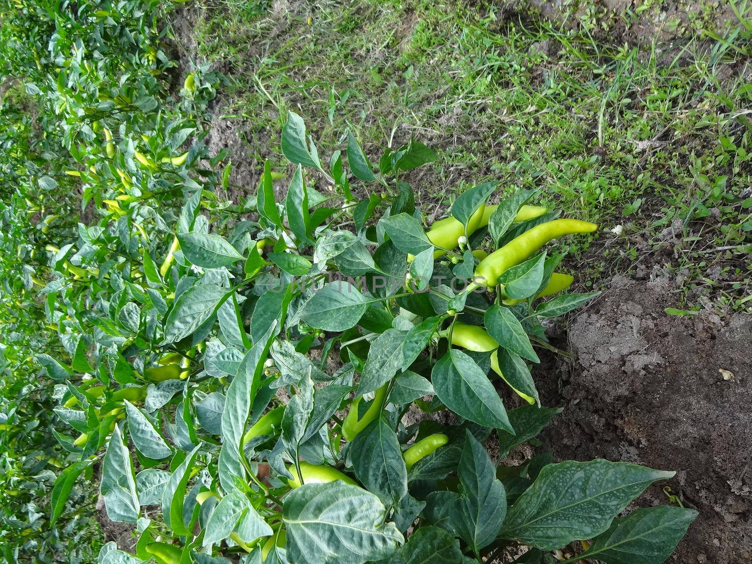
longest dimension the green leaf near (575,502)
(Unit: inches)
About 5.1 inches, I think.

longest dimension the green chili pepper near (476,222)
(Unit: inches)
About 4.8 inches, I think.

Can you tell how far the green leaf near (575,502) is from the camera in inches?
Roughly 18.2 inches from the viewpoint.

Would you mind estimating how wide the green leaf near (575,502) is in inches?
That'd be about 2.3 inches.

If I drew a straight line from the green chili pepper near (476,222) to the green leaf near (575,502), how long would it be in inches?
Straight line: 9.0 inches.

